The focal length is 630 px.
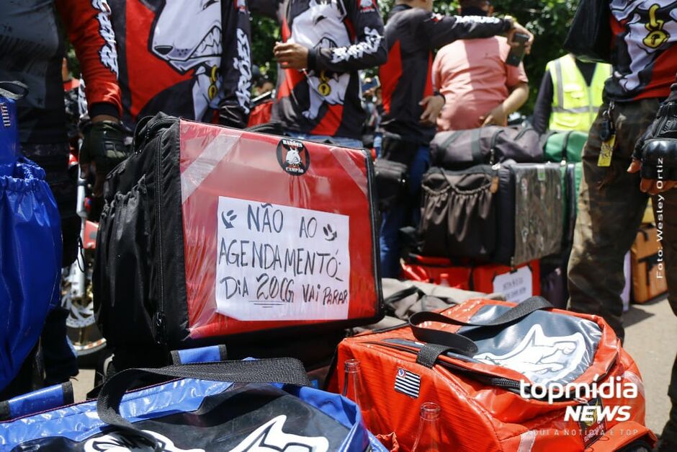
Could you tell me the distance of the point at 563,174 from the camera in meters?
3.97

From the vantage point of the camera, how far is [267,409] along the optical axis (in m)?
1.17

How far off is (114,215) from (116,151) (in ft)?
0.91

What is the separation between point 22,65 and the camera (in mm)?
1702

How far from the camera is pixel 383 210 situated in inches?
144

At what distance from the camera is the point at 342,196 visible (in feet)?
6.04

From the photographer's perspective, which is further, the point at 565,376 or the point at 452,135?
the point at 452,135

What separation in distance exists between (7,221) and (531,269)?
10.3 feet

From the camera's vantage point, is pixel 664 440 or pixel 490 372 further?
pixel 664 440

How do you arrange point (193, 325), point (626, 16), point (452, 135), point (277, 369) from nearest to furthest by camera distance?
point (277, 369) → point (193, 325) → point (626, 16) → point (452, 135)

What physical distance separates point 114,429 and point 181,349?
40cm

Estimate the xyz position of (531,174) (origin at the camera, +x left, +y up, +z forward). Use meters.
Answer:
(-1.05, 0.28, 3.45)

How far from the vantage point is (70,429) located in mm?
1116

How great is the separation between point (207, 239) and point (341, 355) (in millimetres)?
445

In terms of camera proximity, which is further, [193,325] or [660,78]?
[660,78]

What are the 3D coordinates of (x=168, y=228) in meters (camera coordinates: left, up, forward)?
(0.40, -0.01, 1.51)

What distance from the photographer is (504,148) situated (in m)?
3.46

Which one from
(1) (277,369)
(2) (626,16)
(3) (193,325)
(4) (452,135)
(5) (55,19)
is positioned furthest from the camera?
(4) (452,135)

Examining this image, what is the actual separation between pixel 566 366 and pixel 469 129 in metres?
2.64

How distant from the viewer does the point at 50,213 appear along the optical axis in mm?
1479

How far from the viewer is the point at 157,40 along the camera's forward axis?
2.20 meters

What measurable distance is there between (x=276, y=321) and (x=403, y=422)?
0.43 metres

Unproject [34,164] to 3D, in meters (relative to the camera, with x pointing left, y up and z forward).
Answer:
(0.73, 0.15, 1.53)
